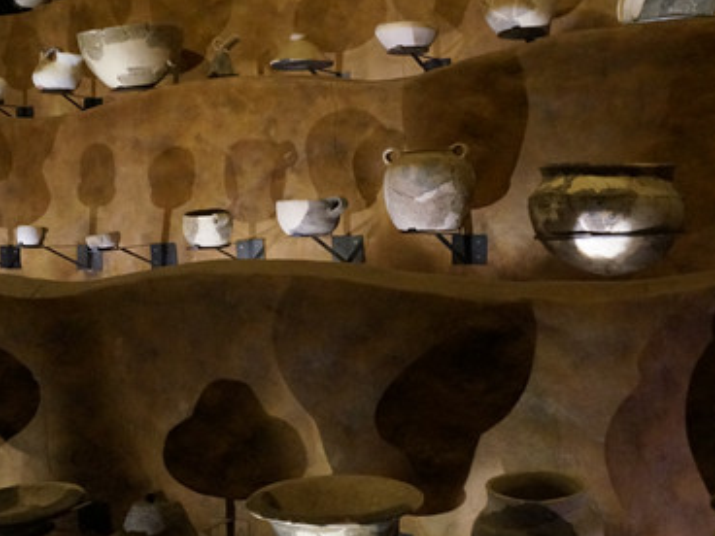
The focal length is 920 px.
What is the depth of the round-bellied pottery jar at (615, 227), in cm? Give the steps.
Edges: (528, 218), (684, 218)
Actual size ≈ 37.2 cm
Size in the image = 684 - 528 = 156 px
Depth = focal length × actual size / size in the image = 920 × 37.2 / 156 = 219.4 cm
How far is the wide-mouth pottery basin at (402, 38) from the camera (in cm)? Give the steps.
Edges: (374, 36), (437, 36)
Actual size ≈ 25.0 cm
Size in the image = 437 - 374 = 63 px
Depth = focal length × actual size / size in the image = 920 × 25.0 / 63 = 365.1 cm
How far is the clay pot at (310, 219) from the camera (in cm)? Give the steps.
Edges: (274, 212), (345, 208)
Actual size ≈ 23.7 cm
Size in the image = √((345 - 274)² + (212 - 208)²) = 71 px
Depth = focal length × actual size / size in the image = 920 × 23.7 / 71 = 307.1 cm
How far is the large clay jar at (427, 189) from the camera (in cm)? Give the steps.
Edges: (381, 187), (473, 187)
Actual size ≈ 26.7 cm
Size in the image = 473 - 381 = 92 px
Depth = focal length × actual size / size in the image = 920 × 26.7 / 92 = 267.0 cm
